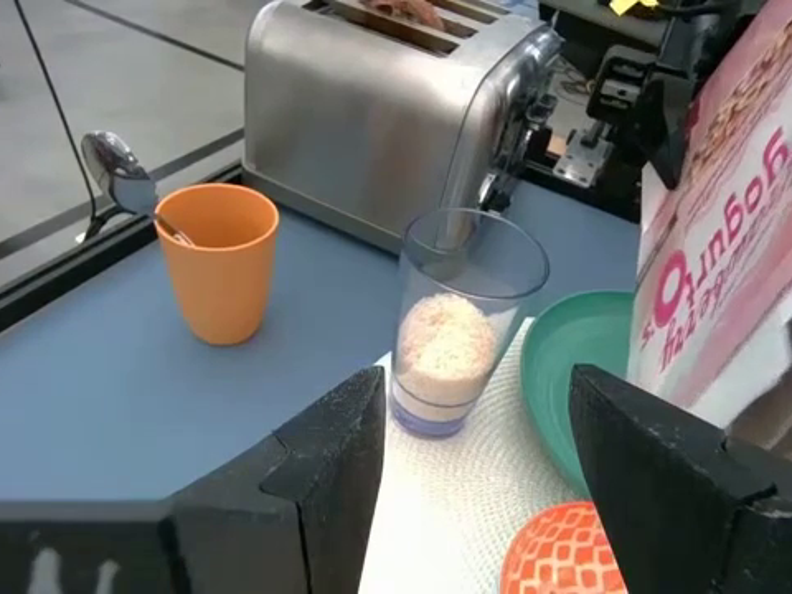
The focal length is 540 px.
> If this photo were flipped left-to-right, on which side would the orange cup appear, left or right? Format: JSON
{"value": "right"}
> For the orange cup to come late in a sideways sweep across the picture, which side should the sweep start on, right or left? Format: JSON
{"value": "right"}
